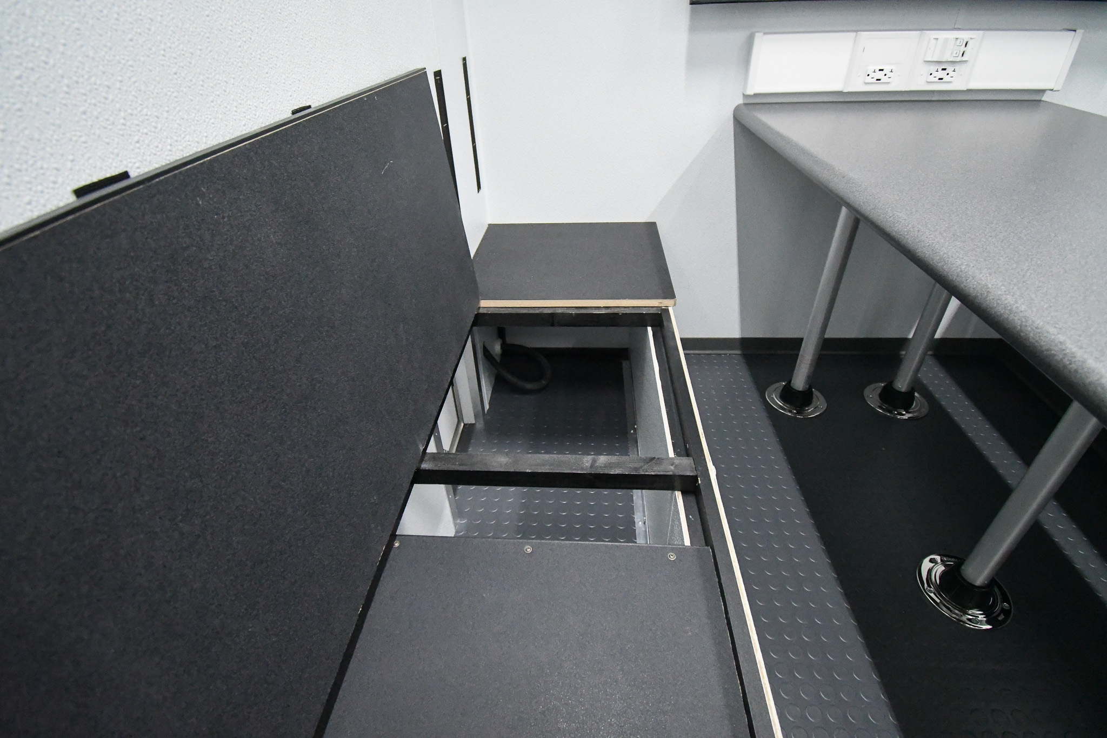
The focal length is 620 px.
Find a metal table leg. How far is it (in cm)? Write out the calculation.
Location: (816, 326)
Edges: (792, 415), (849, 211)
Apparent size = √((849 - 792)² + (415 - 211)²) = 212 px
Actual size ≈ 62.0 cm
Distance from the camera = focal length × actual size / apparent size = 620 × 62.0 / 212 = 181.3 cm
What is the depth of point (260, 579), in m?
0.699
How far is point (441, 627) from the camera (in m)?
0.847
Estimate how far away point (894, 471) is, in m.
1.672
